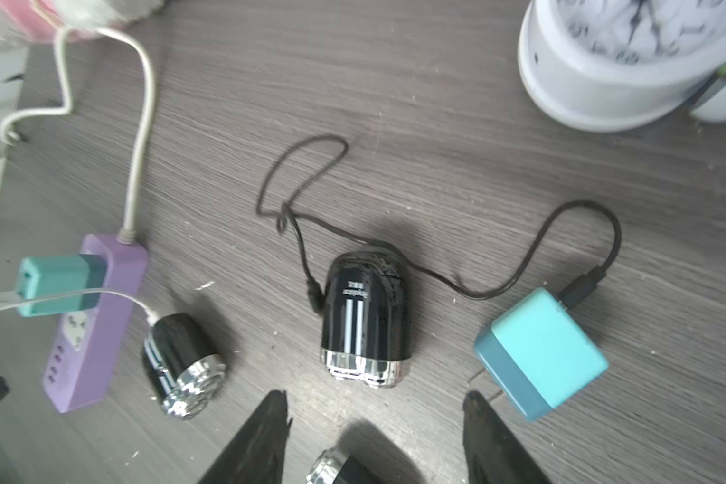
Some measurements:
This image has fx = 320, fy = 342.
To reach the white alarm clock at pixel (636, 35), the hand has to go right.
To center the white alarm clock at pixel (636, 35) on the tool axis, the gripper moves 4 in right and 4 in up.
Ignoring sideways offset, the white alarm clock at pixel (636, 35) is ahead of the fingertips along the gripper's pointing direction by 3 in.
